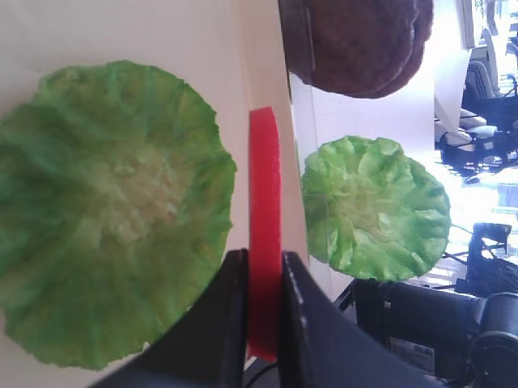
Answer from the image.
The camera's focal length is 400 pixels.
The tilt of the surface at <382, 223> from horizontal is 82 deg.
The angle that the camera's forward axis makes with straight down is 54 deg.
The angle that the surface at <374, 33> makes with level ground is 83 deg.
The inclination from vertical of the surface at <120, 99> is 85 deg.
